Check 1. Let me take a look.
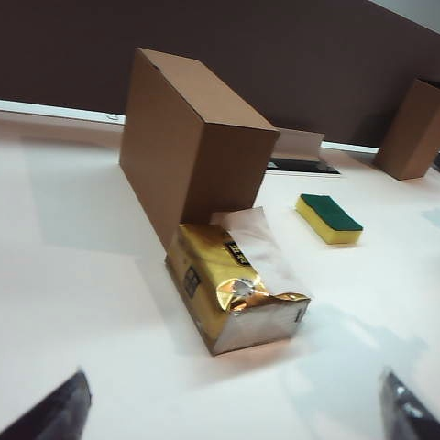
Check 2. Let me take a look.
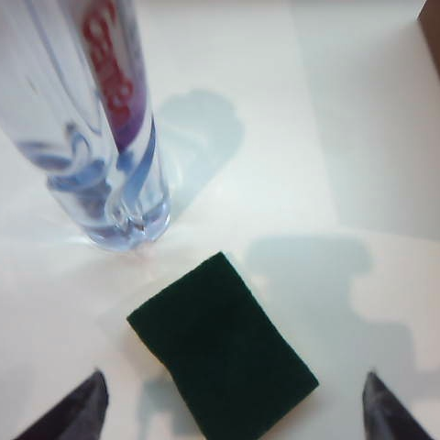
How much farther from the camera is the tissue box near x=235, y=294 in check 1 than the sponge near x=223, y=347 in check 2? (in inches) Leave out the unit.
5.2
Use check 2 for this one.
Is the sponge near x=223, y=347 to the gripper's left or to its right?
left
